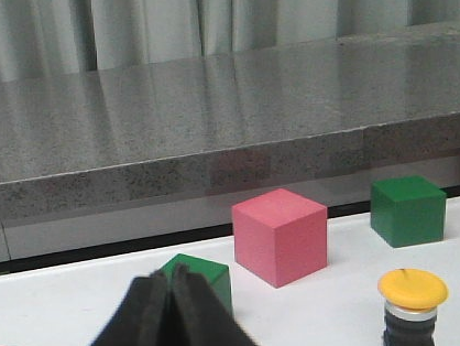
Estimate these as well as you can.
Question: Were this image turned on its side counterclockwise, would the green cube near (x=406, y=204) be shown below or above the pink cube near (x=280, y=226)?
Answer: Above

Question: Turn this picture upside down. Is the green cube near (x=406, y=204) then on the right or left of the pink cube near (x=280, y=226)?
Answer: Left

